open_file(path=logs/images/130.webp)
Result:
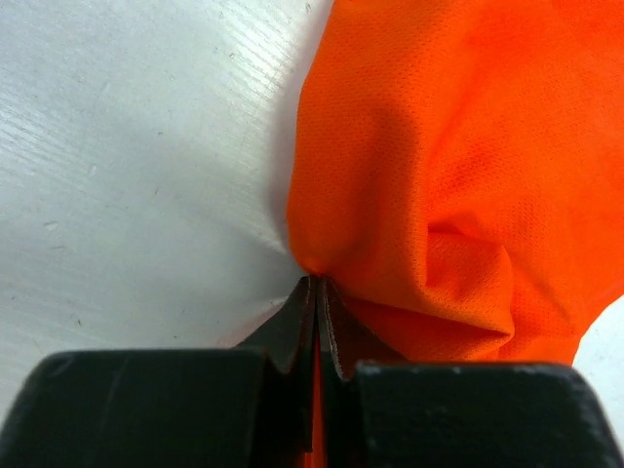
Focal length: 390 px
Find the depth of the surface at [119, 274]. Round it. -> 5 in.
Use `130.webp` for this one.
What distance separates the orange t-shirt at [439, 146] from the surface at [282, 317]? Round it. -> ~3 in
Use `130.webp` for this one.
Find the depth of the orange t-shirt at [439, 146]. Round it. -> Depth: 5 in.
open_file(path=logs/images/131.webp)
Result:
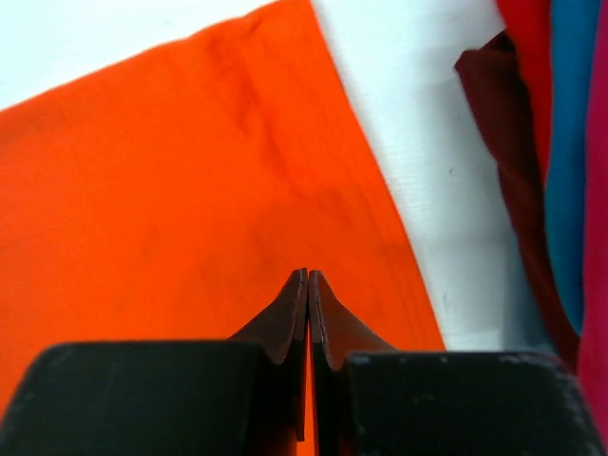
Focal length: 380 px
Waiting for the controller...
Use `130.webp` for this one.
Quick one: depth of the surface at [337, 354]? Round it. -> That's 3 in.
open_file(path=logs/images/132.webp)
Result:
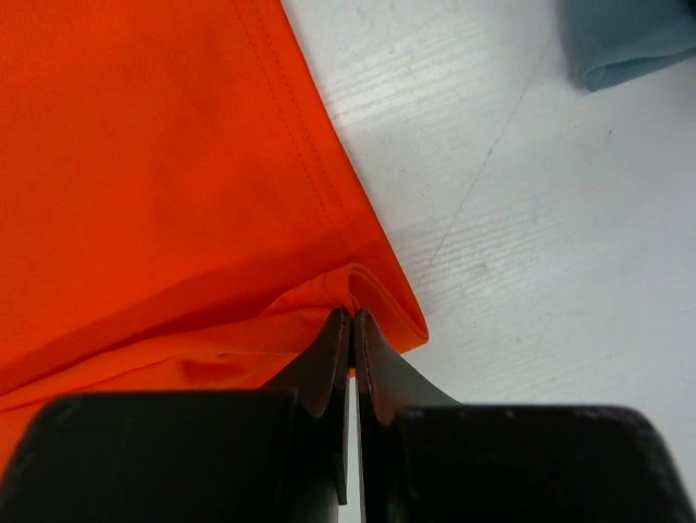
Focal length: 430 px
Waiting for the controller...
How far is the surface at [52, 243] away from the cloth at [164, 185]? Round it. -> approx 2 in
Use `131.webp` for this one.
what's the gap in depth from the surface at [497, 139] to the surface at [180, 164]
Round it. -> The surface at [180, 164] is farther by 2 in.
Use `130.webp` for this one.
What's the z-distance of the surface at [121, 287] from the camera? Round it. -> It's 5 in away.
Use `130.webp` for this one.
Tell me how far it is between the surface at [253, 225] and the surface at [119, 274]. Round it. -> Roughly 2 in in a straight line.
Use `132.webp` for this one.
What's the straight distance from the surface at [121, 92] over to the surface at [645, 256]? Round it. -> 9 in or so.
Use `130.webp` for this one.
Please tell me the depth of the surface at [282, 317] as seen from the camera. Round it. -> It's about 4 in away.
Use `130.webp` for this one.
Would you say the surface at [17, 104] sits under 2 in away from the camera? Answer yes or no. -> No.
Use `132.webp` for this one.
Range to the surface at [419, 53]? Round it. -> Its depth is about 7 in.
